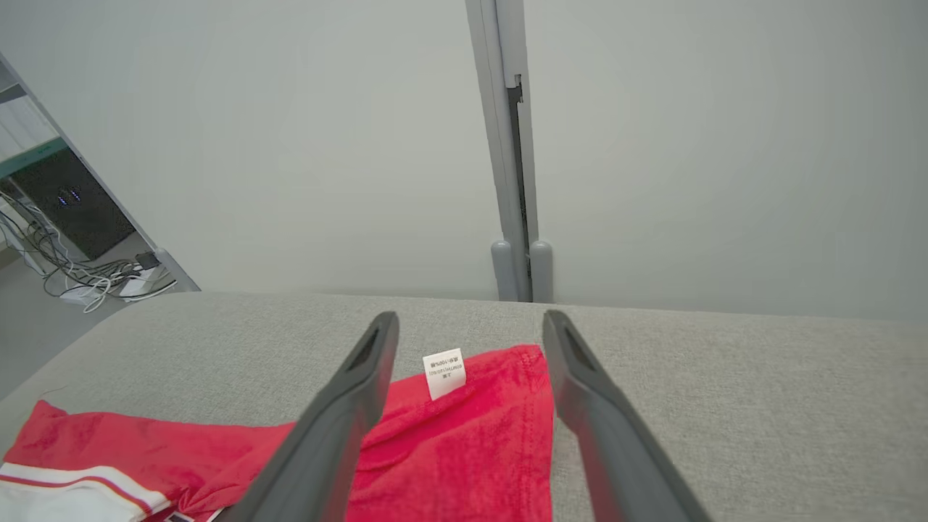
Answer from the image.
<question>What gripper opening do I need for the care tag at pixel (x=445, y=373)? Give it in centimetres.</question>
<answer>My estimate is 2.6 cm.</answer>
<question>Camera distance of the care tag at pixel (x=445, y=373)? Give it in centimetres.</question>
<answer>Roughly 23.6 cm.</answer>
